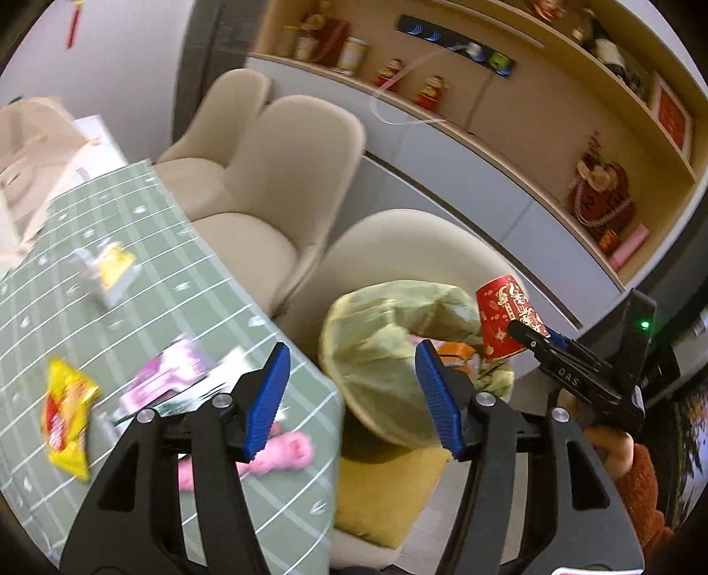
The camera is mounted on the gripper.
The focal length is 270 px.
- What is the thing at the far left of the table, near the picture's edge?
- It's a shiny yellow packet with red markings.
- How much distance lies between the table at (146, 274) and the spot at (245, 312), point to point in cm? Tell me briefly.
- Estimated: 14.7 cm.
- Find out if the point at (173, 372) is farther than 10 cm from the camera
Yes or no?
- Yes.
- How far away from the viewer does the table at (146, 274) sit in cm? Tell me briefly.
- 27.5 cm.
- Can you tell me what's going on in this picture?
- In a room with beige chairs and a decorated shelf, grippers are being used around a table scattered with packets and a lined bin, and one of them holds a patterned paper cup.
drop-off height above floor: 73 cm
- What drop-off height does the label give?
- 73 cm
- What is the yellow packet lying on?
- The green checked tablecloth
